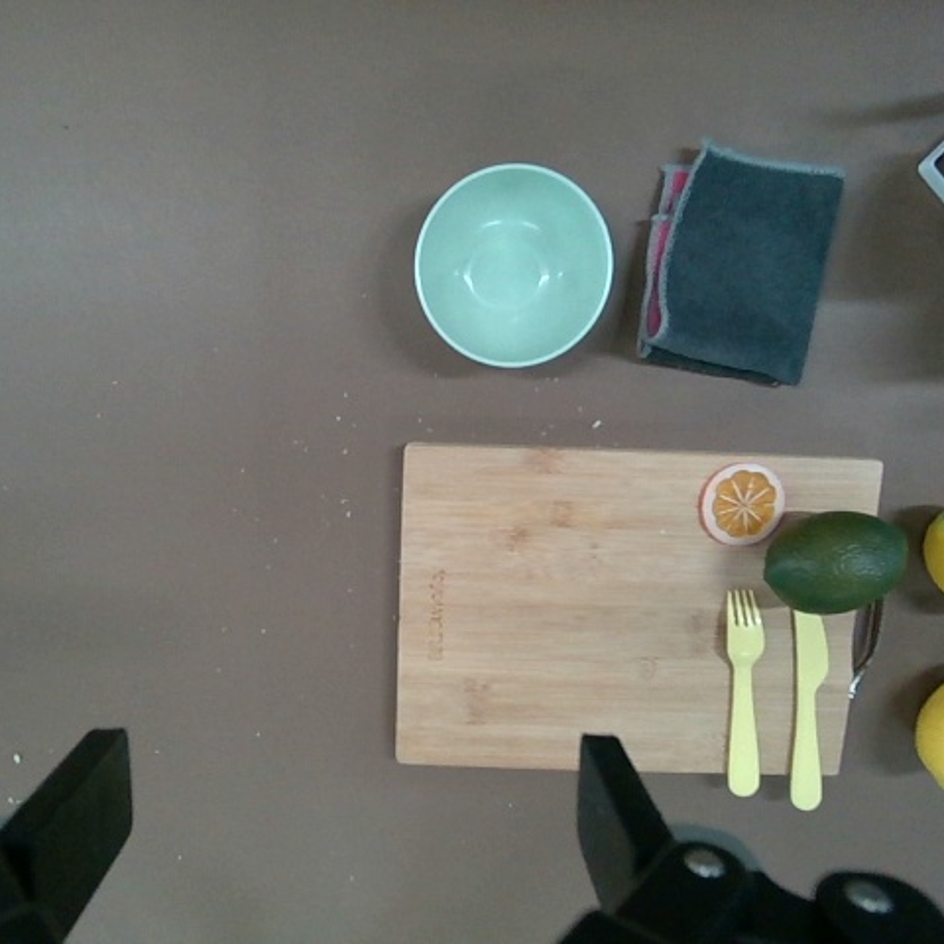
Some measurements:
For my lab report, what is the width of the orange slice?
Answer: 5.6 cm
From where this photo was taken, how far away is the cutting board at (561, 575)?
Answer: 53.4 cm
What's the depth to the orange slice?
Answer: 51.7 cm
